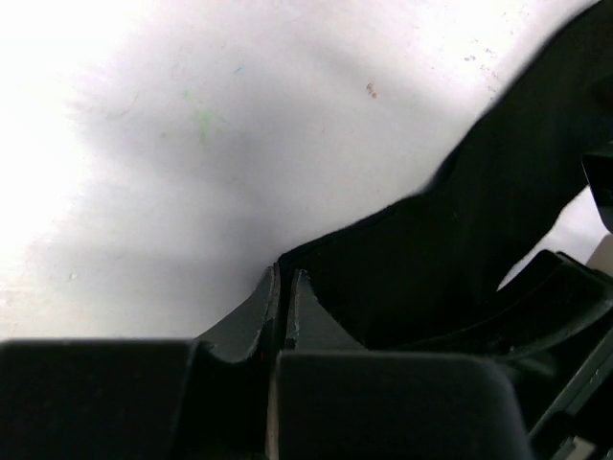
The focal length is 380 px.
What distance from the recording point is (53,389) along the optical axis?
3.2 cm

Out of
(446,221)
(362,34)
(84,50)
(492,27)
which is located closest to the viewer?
(84,50)

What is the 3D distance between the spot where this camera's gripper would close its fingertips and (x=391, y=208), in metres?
0.055

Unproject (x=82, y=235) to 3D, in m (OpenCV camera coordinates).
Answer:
(-0.072, 0.001, 0.121)

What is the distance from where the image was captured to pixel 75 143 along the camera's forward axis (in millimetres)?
110

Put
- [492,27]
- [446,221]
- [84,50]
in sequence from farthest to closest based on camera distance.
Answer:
[446,221], [492,27], [84,50]

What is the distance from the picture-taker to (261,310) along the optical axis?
0.099 metres

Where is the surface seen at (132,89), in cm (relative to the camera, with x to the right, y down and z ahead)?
(-5.2, -4.3, 11.1)

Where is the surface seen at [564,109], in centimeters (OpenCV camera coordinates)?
(12.8, -6.1, 18.3)

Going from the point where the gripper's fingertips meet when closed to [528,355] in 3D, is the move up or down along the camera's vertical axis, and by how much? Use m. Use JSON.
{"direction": "down", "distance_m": 0.028}

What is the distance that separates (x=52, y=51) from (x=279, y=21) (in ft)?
0.217

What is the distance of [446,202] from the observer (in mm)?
177

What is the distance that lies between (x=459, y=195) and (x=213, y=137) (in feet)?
0.387

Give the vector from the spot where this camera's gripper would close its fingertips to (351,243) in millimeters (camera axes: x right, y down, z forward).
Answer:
(26, -13, 14)

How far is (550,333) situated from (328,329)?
99mm

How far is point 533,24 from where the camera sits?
16.1 cm

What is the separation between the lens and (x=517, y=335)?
0.147 m

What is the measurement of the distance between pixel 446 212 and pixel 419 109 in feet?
0.171

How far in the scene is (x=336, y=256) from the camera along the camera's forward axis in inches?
6.39

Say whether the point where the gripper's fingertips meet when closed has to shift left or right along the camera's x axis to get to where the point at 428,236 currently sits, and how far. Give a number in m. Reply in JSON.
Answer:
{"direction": "right", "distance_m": 0.065}

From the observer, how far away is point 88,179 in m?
0.115

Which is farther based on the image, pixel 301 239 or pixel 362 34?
pixel 301 239

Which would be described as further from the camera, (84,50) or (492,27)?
(492,27)

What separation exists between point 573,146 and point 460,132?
7.5 cm

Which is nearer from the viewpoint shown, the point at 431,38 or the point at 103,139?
the point at 103,139

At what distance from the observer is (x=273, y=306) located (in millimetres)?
102

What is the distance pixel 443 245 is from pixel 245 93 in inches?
4.71
